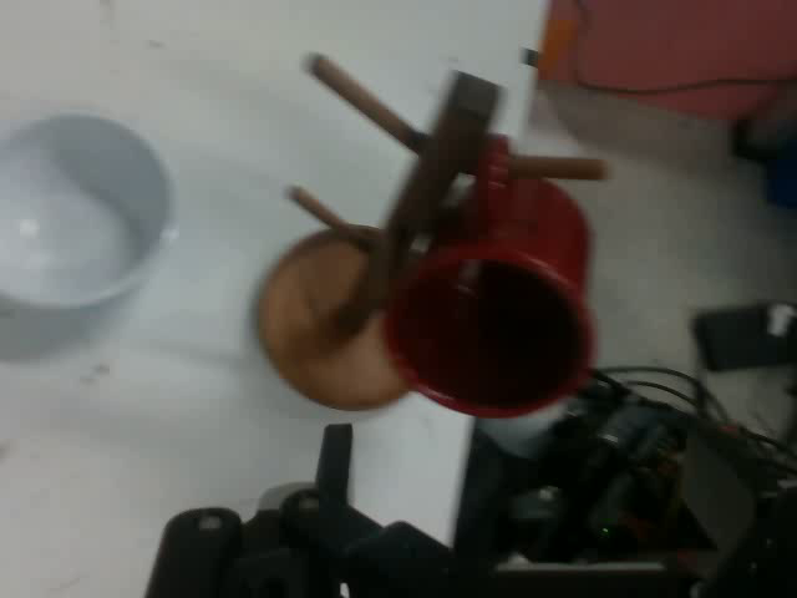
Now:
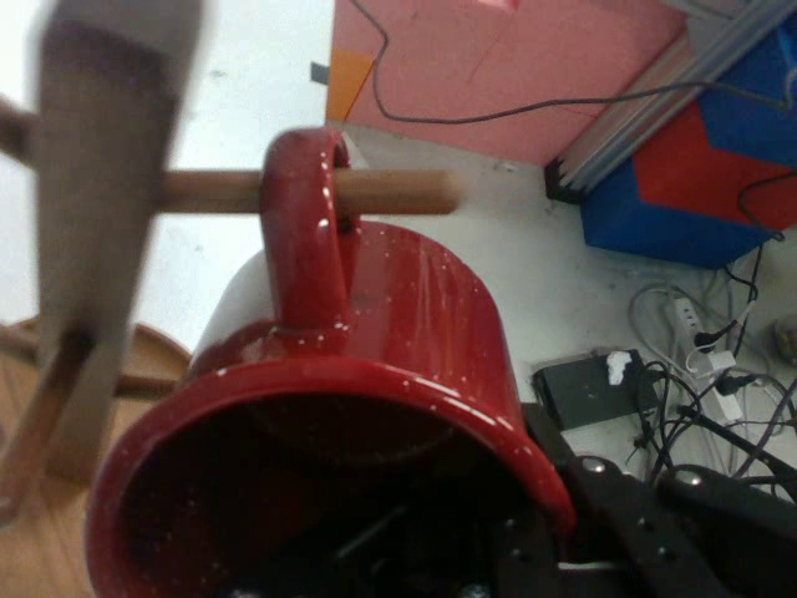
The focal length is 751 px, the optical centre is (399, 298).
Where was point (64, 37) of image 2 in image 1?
[451, 109]
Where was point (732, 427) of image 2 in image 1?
out of view
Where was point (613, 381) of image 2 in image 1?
[772, 331]
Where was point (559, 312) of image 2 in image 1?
[730, 264]
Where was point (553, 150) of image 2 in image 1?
[743, 109]
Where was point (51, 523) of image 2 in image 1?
[340, 353]
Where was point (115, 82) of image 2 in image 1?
[465, 125]
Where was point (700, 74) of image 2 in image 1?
out of view
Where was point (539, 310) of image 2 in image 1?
[710, 261]
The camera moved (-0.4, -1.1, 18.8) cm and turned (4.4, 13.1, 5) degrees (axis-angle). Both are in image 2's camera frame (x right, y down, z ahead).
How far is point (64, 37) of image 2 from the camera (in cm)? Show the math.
Match in image 1: (451, 109)
Lens distortion: small
Corrected for the turn = (451, 109) rotated by (-4.4, -13.1, -5) degrees = (265, 171)
Shift in x = 265 − 64 = 201 px
Pixels from centre = 265 − 399 = -134 px
Depth = (focal length × move right − pixels from centre × move ahead) / shift = (751 × (-0.4) − (-134) × 18.8) / 201 = (-300.4 − (-2519.2)) / 201 = 2218.8 / 201 = 11.0 cm
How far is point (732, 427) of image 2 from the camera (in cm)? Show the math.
Match in image 1: out of view, so can't triangulate
Depth by eye ≈ 128.6 cm
